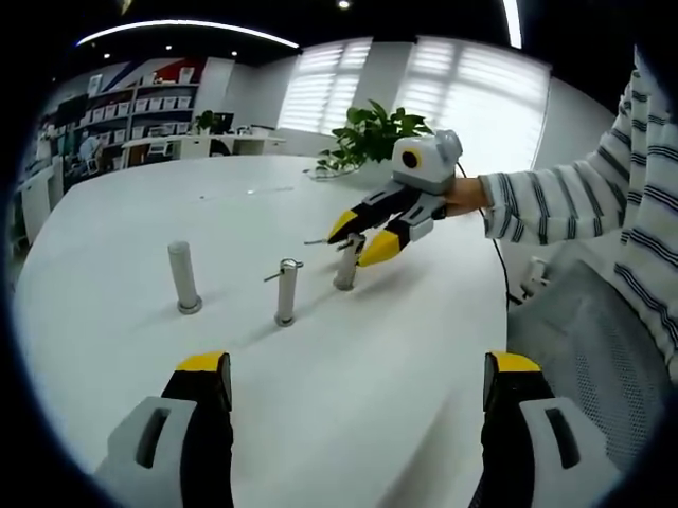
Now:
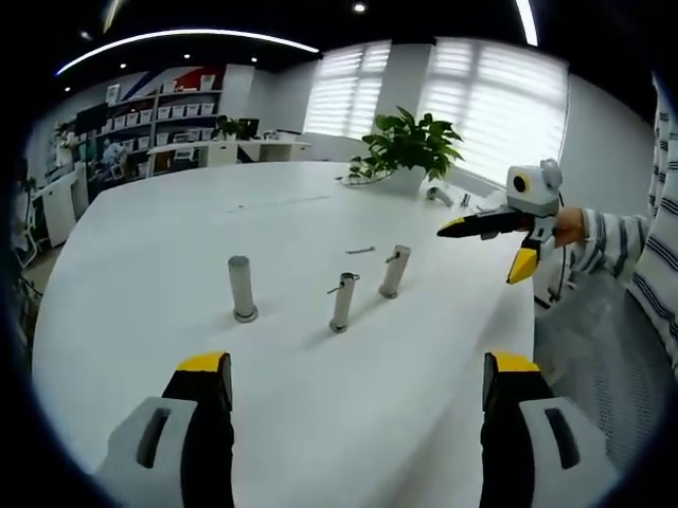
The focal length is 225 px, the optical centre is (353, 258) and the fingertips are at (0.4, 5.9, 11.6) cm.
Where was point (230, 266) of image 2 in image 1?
[170, 254]
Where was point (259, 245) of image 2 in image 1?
[214, 235]
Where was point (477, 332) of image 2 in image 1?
[447, 327]
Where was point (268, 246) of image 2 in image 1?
[223, 236]
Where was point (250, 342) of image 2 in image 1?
[193, 335]
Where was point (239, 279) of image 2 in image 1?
[179, 268]
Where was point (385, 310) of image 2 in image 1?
[339, 302]
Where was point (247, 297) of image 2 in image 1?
[189, 288]
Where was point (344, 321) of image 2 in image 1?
[290, 313]
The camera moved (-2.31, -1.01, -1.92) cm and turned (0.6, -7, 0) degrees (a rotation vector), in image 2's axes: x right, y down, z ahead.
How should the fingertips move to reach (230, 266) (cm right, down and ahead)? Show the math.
Match in image 1: (170, 254)
Lens distortion: too large to triangulate
Depth: about 16.7 cm
Right of the camera: about -10.2 cm
Down from the camera: about 0.6 cm
From the fingertips = (right, down, depth) - fingertips = (-10.2, 0.6, 16.7) - (0.4, 5.9, 11.6) = (-10.6, -5.3, 5.1) cm
Between the fingers? no
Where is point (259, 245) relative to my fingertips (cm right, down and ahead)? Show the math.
Match in image 1: (214, 235)
Lens distortion: too large to triangulate
Depth: about 32.3 cm
Right of the camera: about -14.4 cm
Down from the camera: about -2.1 cm
From the fingertips = (right, down, depth) - fingertips = (-14.4, -2.1, 32.3) - (0.4, 5.9, 11.6) = (-14.8, -8.0, 20.7) cm
Between the fingers? no
